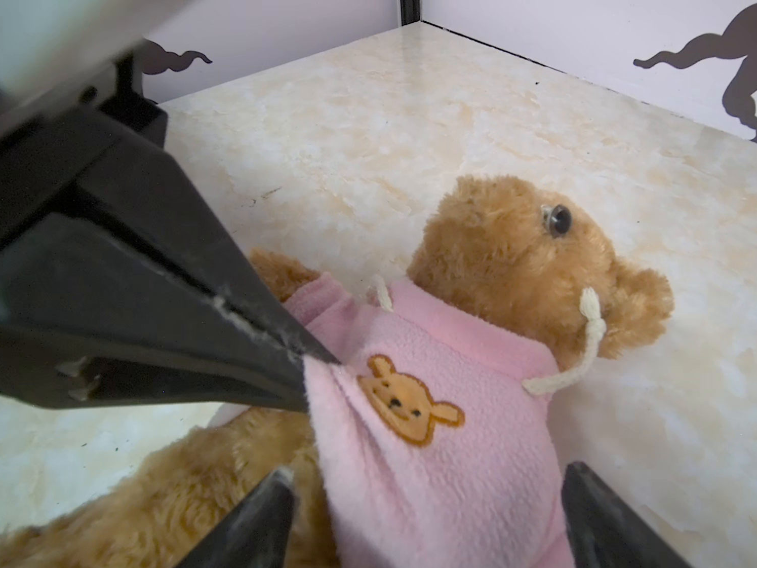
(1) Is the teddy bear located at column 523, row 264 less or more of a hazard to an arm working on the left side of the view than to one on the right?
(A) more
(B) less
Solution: B
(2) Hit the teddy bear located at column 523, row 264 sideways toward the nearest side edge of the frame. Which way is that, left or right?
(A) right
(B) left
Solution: A
